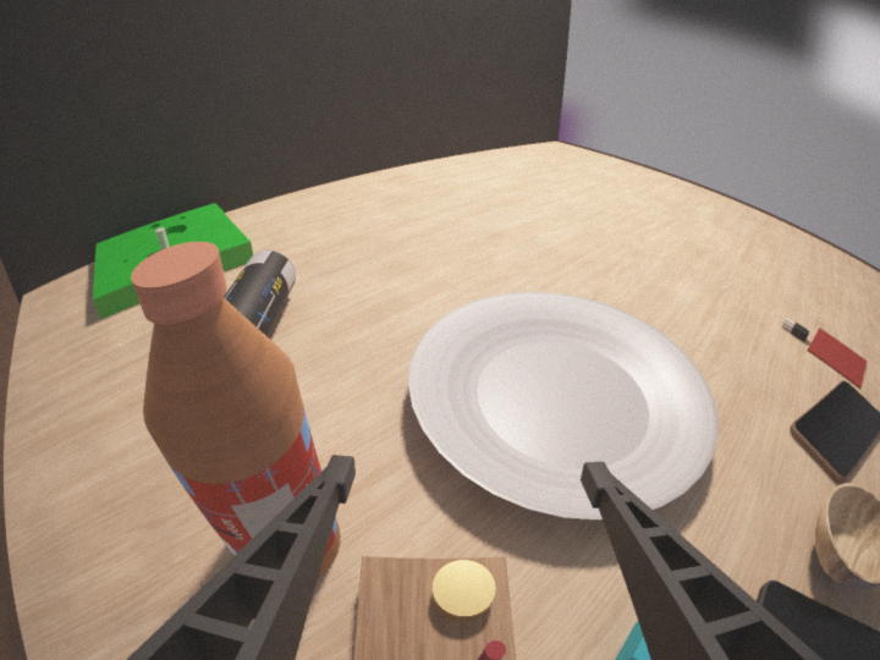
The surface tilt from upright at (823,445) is 90°.
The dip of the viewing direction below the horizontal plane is 36°.
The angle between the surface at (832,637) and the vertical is 90°.
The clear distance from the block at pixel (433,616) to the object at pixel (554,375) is 3.1 cm.
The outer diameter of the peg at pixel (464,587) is 2.9 cm.
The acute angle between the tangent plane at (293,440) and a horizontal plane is 89°.
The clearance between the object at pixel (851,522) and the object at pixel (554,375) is 9.3 cm.
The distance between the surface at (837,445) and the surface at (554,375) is 27.8 cm.
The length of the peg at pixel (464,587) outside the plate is 1.0 cm.
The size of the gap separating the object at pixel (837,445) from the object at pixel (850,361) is 2.1 cm.
